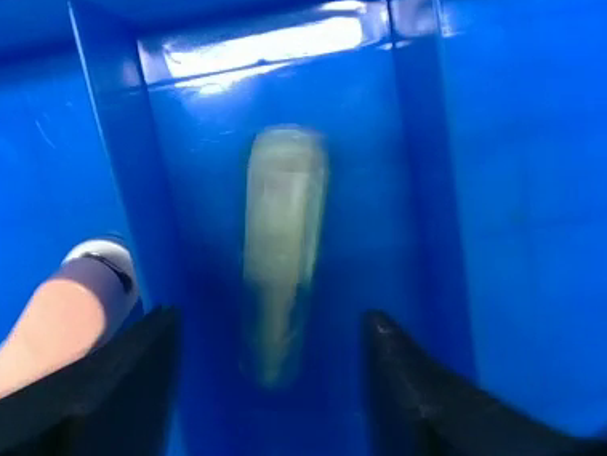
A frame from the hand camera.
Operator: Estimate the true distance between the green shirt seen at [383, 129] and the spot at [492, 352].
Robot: There isn't a green shirt in this view.
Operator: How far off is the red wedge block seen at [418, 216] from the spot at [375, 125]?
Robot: The camera can't see the red wedge block from here.
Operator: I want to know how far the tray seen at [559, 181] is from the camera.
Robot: around 21.1 cm
